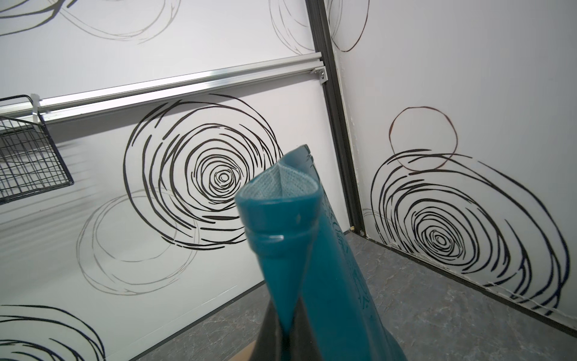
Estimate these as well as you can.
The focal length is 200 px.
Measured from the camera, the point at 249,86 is 0.441m away.
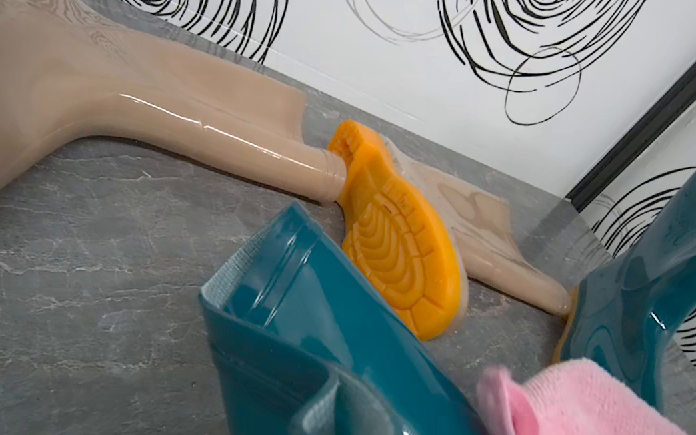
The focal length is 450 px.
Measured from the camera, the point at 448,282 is 0.279m away.
